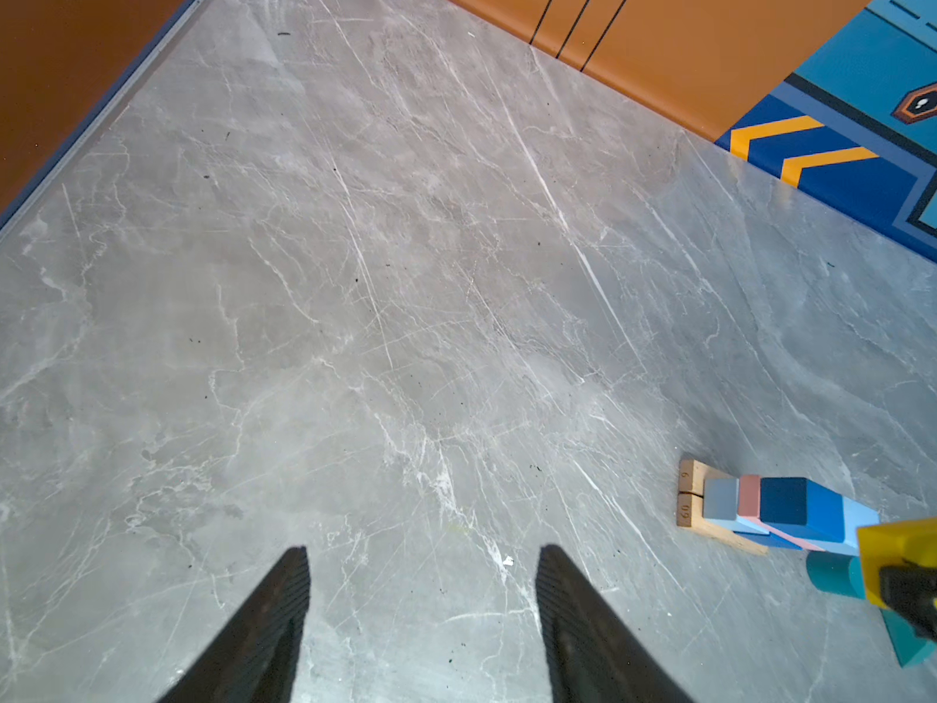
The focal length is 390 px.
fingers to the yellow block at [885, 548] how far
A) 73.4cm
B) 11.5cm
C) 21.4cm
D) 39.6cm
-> C)
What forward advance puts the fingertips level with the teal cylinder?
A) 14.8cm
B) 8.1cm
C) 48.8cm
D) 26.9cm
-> A)
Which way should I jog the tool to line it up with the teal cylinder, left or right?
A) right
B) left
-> A)
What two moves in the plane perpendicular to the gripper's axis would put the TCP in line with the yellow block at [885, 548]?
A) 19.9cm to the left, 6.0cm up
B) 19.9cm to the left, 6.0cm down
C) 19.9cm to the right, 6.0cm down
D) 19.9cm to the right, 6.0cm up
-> C)
